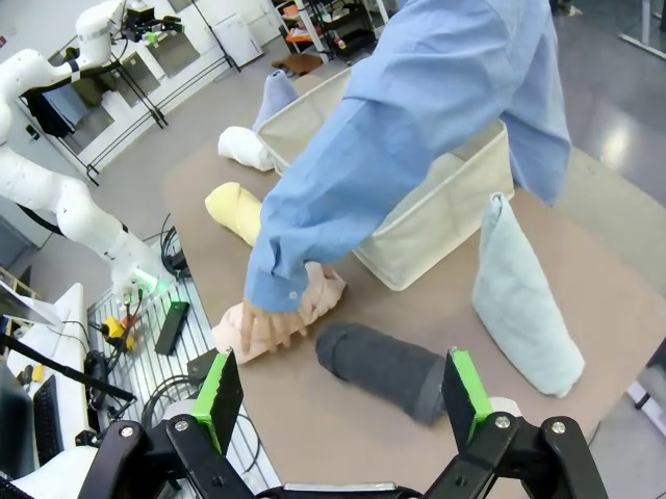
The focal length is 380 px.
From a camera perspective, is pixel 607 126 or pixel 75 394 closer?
pixel 75 394

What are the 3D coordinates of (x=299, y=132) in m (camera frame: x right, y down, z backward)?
(-0.077, -0.279, -0.809)

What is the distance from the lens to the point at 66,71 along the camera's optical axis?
0.77m

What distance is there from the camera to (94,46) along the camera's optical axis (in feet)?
2.52

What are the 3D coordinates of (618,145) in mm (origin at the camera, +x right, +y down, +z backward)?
(1528, -604, -1552)

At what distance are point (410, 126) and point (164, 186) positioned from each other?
0.92 m

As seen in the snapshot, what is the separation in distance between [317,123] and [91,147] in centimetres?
403.8

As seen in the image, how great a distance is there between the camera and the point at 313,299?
58.9 cm

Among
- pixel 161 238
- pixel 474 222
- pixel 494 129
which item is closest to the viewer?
pixel 494 129

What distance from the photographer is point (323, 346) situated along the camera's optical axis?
501mm

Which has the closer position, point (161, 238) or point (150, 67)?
point (161, 238)

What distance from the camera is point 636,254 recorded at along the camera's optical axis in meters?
1.24

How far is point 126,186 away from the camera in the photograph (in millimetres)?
3222

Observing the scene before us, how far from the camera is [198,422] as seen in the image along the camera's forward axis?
0.10 metres

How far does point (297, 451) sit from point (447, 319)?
292 mm

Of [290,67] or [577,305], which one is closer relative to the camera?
[577,305]

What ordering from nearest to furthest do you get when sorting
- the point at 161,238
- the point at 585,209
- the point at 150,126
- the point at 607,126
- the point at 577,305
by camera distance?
the point at 577,305
the point at 161,238
the point at 585,209
the point at 607,126
the point at 150,126

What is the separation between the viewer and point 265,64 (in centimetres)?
355.7

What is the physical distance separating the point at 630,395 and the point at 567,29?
2856mm

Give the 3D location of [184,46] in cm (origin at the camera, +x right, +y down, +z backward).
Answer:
(-164.4, -233.4, -349.2)

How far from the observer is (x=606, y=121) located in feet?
5.46

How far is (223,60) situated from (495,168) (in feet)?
13.82

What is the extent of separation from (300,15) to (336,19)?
0.36 metres
